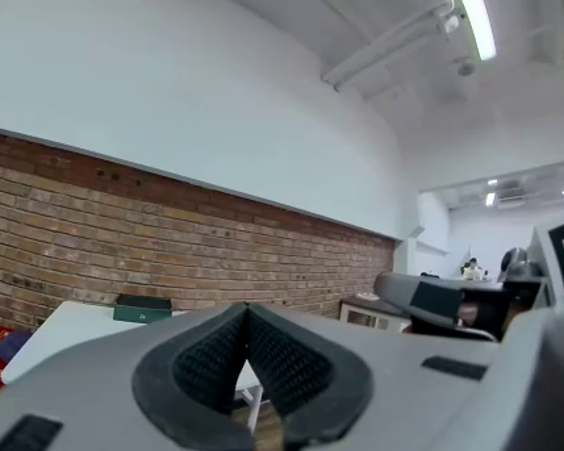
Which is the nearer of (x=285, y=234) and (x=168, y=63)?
(x=168, y=63)

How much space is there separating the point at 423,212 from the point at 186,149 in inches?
139.24

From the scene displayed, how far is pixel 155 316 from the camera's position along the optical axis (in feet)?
2.30

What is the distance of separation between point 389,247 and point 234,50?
283.4 centimetres

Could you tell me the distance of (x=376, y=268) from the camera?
236.6 cm

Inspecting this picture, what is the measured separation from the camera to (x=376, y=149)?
2.32 metres

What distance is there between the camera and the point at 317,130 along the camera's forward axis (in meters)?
1.54

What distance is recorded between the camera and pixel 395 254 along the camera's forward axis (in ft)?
9.16

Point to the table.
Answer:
(67, 328)

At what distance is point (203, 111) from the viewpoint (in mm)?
903

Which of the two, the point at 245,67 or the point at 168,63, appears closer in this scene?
the point at 168,63

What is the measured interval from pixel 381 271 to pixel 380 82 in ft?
7.71

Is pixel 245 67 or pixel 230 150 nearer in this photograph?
pixel 230 150

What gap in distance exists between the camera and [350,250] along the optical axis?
6.466 feet

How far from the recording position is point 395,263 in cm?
277.9

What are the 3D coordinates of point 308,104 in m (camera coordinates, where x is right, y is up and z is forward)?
(0.249, 1.000, 1.501)

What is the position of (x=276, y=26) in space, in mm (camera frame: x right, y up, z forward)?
(36, 1854, 1364)

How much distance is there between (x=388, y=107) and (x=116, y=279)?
3499mm
